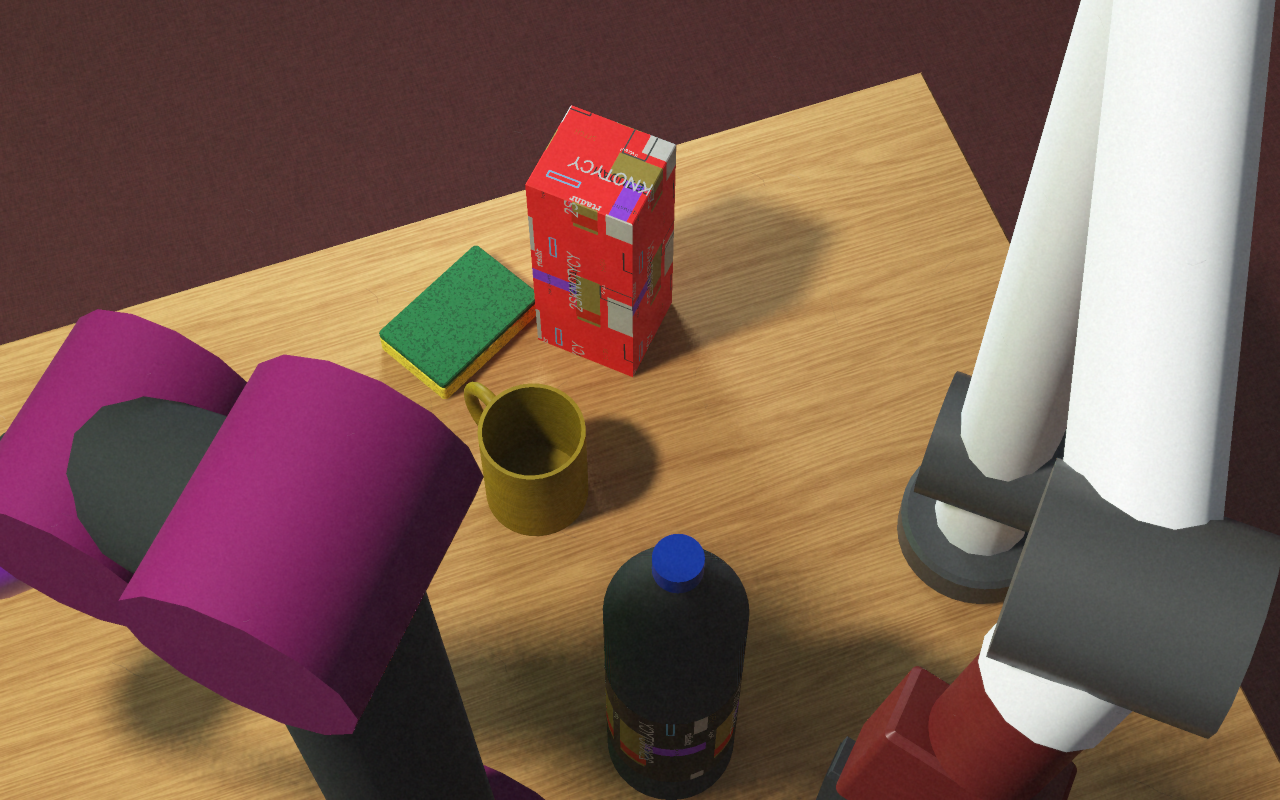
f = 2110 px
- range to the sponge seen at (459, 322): 160 cm.
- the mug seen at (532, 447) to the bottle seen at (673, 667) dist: 37 cm.
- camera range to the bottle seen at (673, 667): 124 cm.
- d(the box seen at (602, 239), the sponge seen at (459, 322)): 19 cm.
